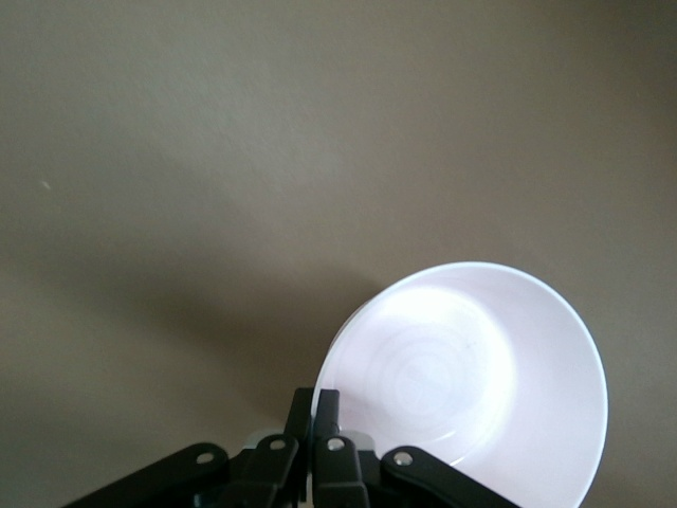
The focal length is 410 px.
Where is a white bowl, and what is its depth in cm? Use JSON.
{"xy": [469, 364], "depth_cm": 20.0}
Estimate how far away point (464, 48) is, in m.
0.29
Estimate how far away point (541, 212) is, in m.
0.32
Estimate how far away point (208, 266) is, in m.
0.27
